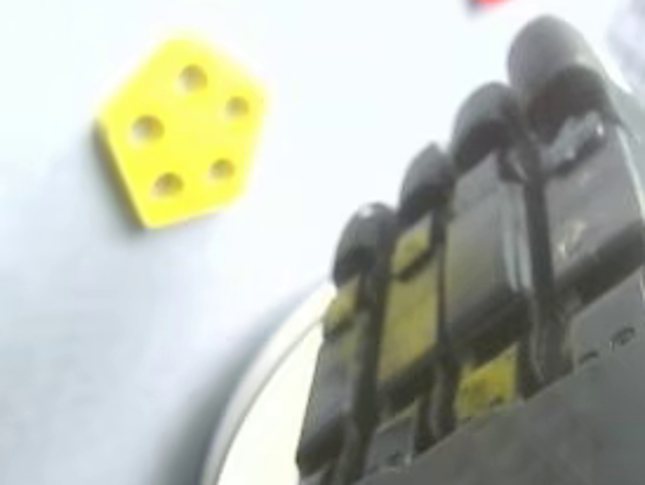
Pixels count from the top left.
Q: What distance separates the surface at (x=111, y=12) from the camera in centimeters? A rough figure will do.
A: 21 cm
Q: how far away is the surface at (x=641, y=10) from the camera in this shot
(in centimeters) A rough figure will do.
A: 42 cm
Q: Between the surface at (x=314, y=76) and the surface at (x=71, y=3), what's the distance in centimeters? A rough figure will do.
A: 9 cm
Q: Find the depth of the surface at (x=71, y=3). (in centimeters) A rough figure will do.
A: 20 cm
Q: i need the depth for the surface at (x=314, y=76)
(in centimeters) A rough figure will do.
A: 27 cm
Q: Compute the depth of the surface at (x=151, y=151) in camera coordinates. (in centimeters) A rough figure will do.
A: 23 cm
